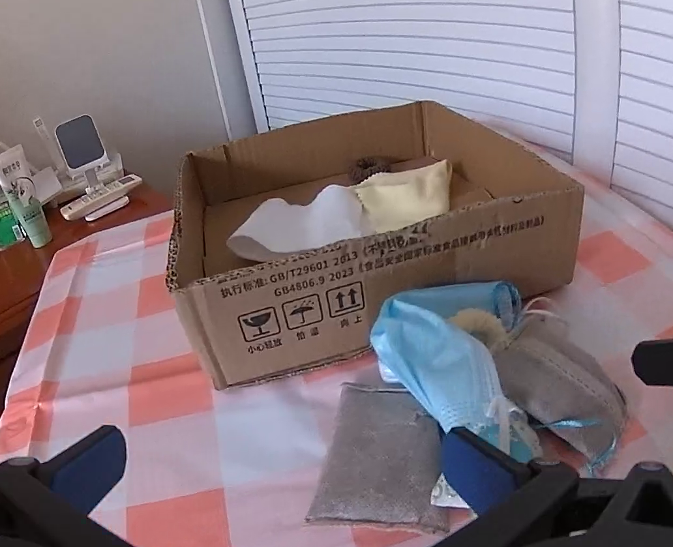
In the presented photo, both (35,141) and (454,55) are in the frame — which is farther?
(35,141)

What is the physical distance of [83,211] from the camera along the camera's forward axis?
2.153 ft

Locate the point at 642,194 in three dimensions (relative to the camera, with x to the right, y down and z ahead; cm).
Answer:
(32.8, -8.9, 44.2)

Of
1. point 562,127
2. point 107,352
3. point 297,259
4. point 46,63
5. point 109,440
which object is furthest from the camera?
point 46,63

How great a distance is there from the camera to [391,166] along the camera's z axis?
0.489 metres

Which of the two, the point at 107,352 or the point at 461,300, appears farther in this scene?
the point at 107,352

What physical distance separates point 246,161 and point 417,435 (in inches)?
12.81

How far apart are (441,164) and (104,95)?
74.9 cm

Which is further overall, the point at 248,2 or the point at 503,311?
the point at 248,2

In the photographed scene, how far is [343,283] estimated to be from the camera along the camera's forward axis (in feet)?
0.839

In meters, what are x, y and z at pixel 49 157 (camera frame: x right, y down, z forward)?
(-0.548, -0.238, 0.809)

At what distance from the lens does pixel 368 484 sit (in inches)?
8.00

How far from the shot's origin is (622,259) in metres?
0.330

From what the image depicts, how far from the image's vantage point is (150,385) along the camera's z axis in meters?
0.286

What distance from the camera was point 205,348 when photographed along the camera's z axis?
252mm

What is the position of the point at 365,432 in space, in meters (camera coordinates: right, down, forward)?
(0.015, 0.076, 0.226)

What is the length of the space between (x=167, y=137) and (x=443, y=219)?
2.872 feet

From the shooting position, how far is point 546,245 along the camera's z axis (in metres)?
0.282

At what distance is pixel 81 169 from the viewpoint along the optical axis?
65.3 cm

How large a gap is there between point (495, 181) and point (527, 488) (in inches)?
13.24

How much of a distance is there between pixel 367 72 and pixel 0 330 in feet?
2.139

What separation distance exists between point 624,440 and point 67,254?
1.677 ft

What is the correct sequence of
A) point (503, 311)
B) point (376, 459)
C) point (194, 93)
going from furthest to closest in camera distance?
point (194, 93)
point (503, 311)
point (376, 459)
